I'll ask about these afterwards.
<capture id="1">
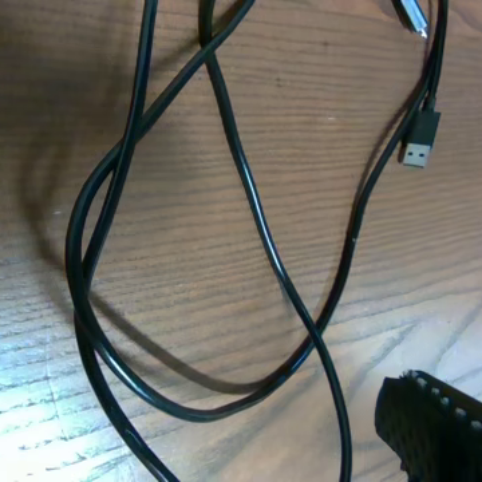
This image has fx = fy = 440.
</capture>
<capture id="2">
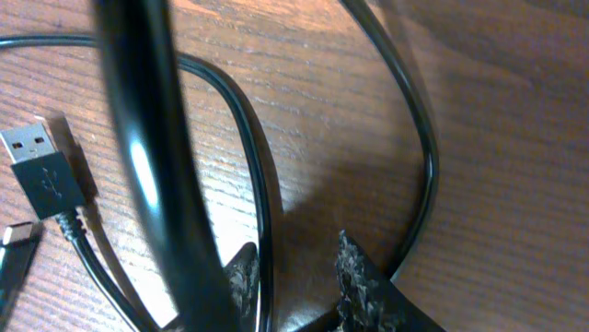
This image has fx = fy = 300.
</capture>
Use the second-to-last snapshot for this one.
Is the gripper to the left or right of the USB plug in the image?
Left.
